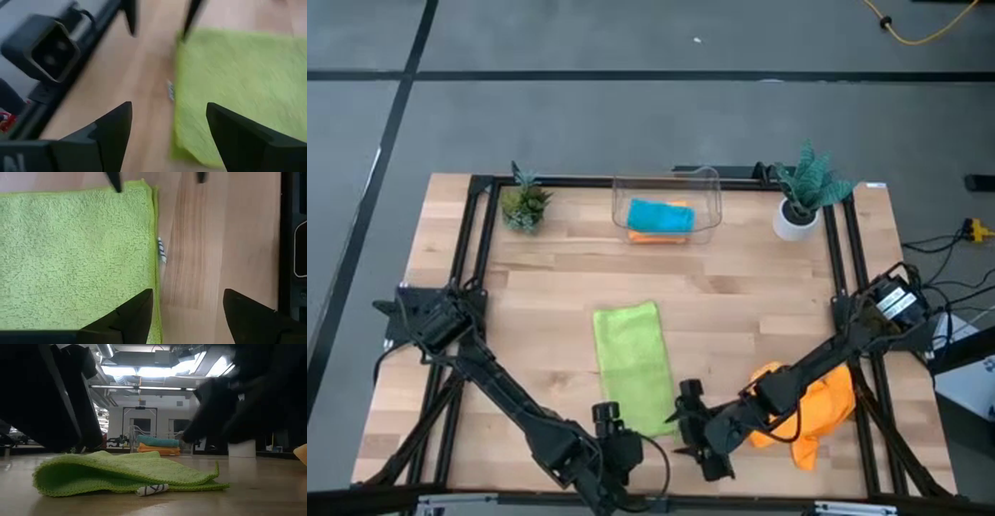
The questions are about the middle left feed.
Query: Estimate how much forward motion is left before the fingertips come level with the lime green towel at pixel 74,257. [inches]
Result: 1.9 in
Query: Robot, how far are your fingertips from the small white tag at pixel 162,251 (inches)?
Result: 2.2 in
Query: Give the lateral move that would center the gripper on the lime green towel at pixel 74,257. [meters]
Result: 0.095 m left
